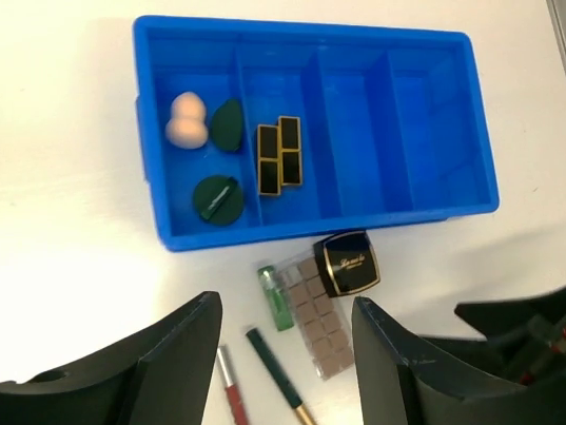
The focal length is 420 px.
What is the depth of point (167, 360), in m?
0.10
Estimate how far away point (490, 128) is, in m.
0.55
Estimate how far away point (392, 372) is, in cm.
8.3
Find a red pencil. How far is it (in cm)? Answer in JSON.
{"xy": [227, 369], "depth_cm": 40.9}
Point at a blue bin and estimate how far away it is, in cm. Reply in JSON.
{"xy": [386, 99], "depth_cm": 45.3}
